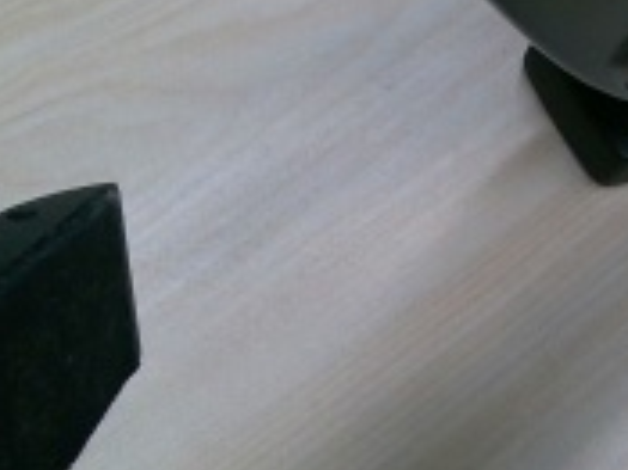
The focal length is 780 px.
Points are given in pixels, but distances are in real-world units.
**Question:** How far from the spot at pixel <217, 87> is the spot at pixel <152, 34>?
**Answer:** Best guess: 24 millimetres.

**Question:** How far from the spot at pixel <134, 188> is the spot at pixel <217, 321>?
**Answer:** Best guess: 40 millimetres.

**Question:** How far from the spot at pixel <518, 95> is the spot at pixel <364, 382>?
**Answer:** Best guess: 86 millimetres.

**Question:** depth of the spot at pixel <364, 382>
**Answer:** I'd say 177 millimetres.

